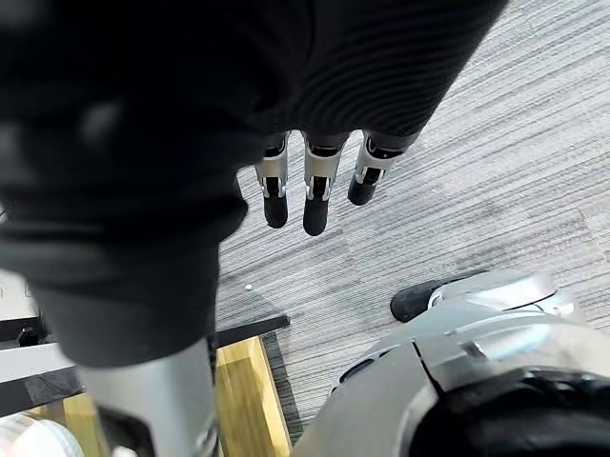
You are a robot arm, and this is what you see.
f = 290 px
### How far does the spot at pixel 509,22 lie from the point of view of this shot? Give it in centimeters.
50.5 cm.

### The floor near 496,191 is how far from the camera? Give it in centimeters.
49.1 cm.

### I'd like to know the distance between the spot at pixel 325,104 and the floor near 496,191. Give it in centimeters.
54.2 cm.

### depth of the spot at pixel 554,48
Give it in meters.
0.474 m.

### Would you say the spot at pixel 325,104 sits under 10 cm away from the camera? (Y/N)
Y.

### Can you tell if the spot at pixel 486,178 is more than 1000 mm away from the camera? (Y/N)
N.

